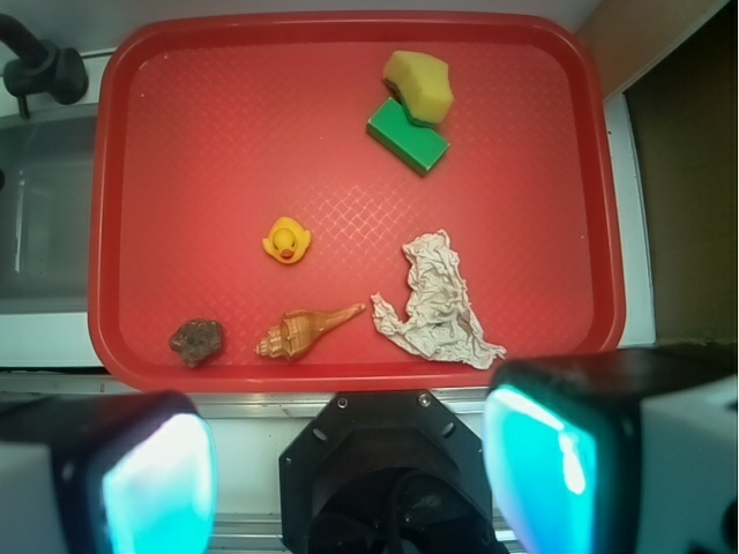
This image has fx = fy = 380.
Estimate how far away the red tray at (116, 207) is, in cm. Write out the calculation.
True size ~ 40.3 cm
Edge pixels: (92, 210), (612, 192)
Size in the image = sqrt((612 - 92)**2 + (210 - 192)**2) = 520 px
Distance = focal length * true size / size in the image = 380 * 40.3 / 520 = 29.4 cm
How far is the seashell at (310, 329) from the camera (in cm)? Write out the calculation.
True size ~ 2.6 cm
Edge pixels: (297, 311), (318, 340)
Size in the image = sqrt((318 - 297)**2 + (340 - 311)**2) = 36 px
Distance = focal length * true size / size in the image = 380 * 2.6 / 36 = 27.4 cm
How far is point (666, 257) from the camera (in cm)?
28.8
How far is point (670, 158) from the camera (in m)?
0.28
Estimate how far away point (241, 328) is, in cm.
28.6
